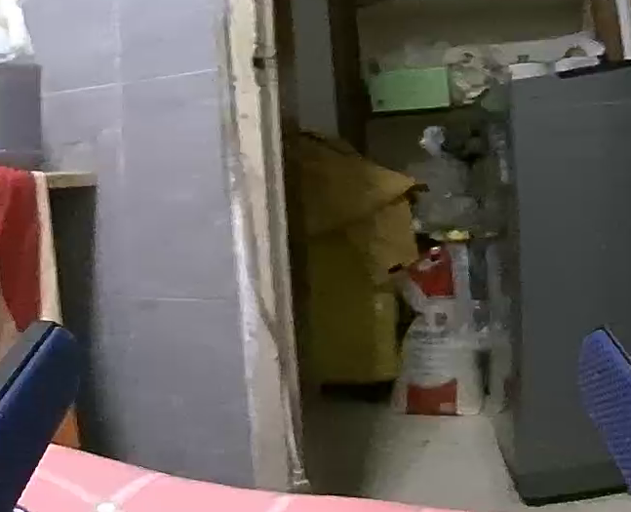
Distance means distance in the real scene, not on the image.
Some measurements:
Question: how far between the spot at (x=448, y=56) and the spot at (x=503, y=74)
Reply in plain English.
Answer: I get 0.21 metres.

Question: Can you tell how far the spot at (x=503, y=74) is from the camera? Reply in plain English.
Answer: About 1.77 metres from the camera.

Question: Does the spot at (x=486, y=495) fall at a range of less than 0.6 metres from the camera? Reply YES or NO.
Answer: NO

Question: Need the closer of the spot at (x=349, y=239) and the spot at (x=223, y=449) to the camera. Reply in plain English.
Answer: The spot at (x=223, y=449) sits closer.

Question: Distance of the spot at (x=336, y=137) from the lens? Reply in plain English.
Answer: Depth: 1.92 metres.

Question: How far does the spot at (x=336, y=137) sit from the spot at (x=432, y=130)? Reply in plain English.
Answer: About 0.38 metres, straight-line.

